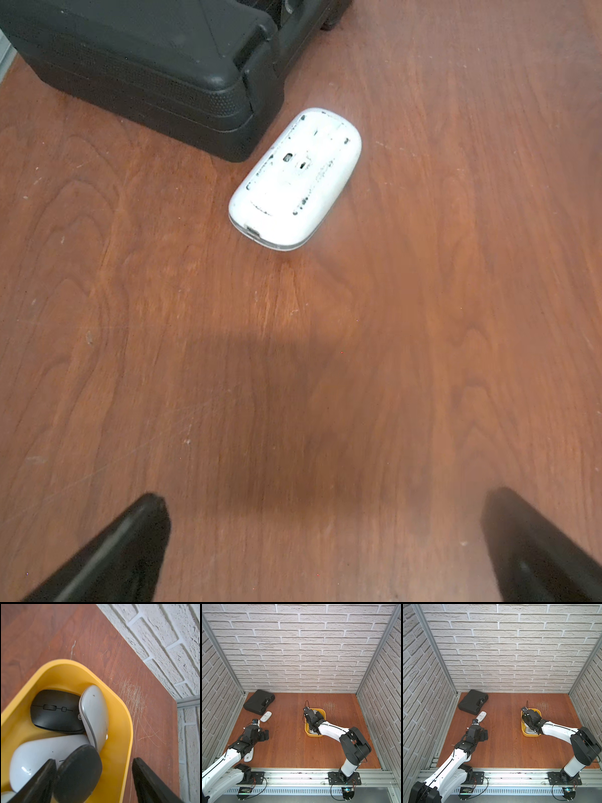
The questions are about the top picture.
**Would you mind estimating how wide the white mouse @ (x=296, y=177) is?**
approximately 2.2 in

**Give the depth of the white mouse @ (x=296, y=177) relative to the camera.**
approximately 8.6 in

